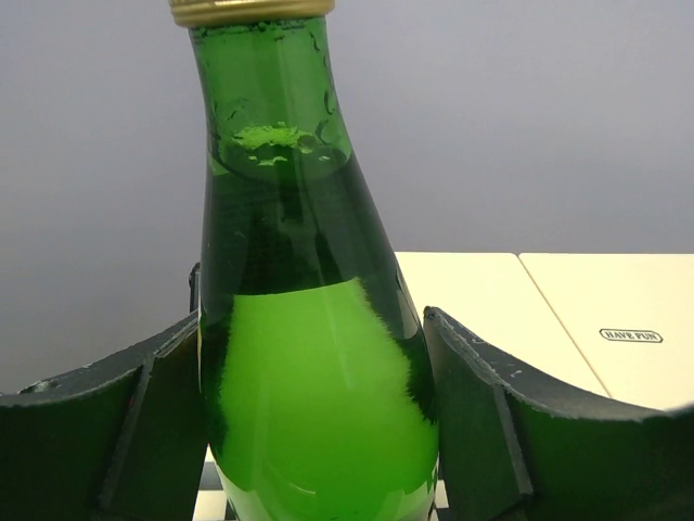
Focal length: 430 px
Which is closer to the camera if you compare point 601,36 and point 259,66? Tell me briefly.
Point 259,66 is nearer.
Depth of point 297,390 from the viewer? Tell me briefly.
It's about 9.5 centimeters away.
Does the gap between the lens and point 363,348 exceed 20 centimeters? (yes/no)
no
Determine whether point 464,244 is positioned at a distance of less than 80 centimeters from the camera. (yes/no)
yes
